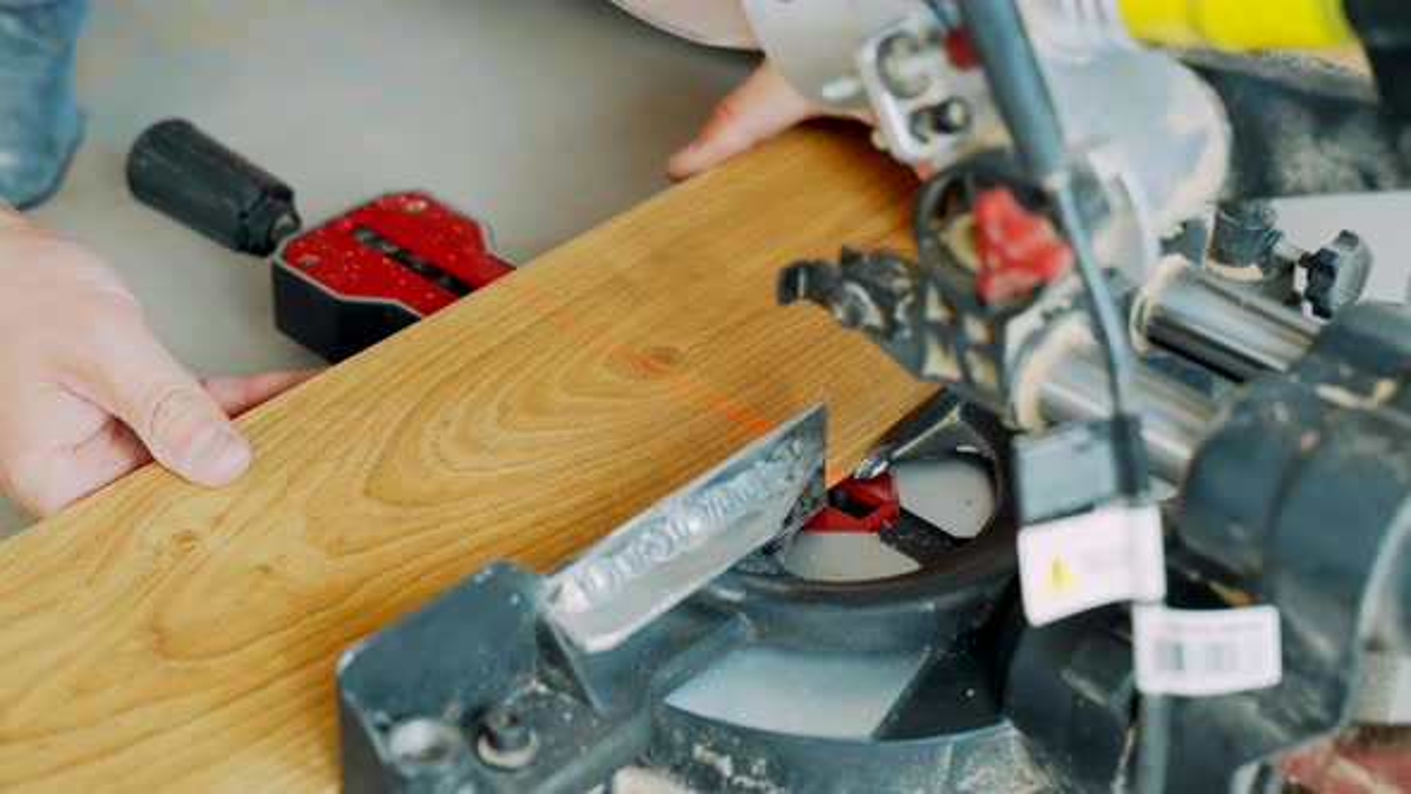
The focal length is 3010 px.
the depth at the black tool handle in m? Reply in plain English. 1.75 meters or so.
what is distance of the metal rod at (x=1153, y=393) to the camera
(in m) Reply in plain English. It's about 1.23 meters away.
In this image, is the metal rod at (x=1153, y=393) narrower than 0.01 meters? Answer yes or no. No
